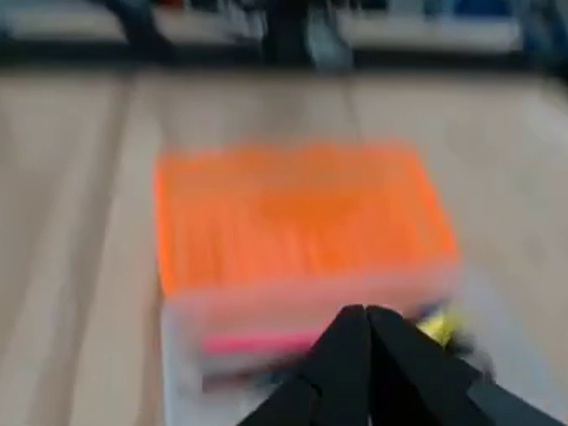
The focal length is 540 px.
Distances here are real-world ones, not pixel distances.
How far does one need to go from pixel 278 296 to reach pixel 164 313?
7.9 cm

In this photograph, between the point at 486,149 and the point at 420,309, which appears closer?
the point at 420,309

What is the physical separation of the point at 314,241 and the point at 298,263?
0.03m

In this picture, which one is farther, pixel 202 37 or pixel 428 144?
pixel 202 37

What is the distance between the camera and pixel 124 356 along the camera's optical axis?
13.63 inches

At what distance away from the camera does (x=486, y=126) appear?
60.4cm

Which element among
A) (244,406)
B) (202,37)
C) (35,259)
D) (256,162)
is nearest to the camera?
(244,406)

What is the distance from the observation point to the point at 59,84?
608 mm

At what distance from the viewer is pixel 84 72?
0.63 meters

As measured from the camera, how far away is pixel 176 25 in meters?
0.71

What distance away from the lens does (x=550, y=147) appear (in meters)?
0.58

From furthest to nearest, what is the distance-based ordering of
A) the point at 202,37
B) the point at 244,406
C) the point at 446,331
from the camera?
1. the point at 202,37
2. the point at 446,331
3. the point at 244,406

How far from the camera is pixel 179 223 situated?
433 millimetres

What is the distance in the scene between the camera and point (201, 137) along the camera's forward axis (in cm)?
54.7

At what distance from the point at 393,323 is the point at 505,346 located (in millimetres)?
320

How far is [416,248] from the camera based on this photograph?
432mm

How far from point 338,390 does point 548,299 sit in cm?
39.5

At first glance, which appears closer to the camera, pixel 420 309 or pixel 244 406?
pixel 244 406

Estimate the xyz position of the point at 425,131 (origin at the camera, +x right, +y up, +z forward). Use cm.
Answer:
(15.5, 8.9, 58.5)

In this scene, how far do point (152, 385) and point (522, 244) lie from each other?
31.9cm

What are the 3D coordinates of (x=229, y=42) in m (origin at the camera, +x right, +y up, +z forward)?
(-0.066, 0.210, 0.679)

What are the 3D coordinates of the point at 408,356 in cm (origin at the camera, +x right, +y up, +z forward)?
(1.9, -2.1, 7.9)

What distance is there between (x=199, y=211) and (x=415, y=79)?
0.37 meters
